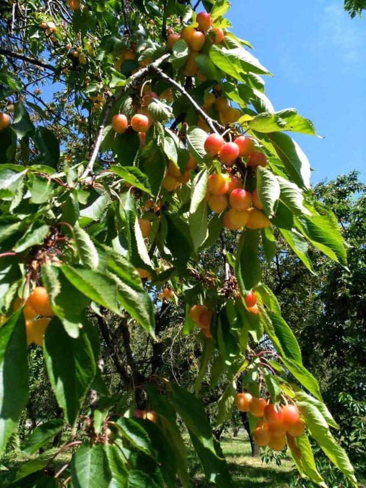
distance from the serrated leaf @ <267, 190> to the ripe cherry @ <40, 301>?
Approx. 9.2 in.

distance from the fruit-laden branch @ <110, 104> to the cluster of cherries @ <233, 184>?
Approx. 7.7 in.

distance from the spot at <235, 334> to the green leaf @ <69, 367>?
Approx. 11.6 in.

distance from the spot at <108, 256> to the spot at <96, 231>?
Approx. 4.7 in.

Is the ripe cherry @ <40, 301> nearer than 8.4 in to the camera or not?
Nope.

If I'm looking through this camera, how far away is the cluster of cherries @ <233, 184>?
Approx. 24.1 in.

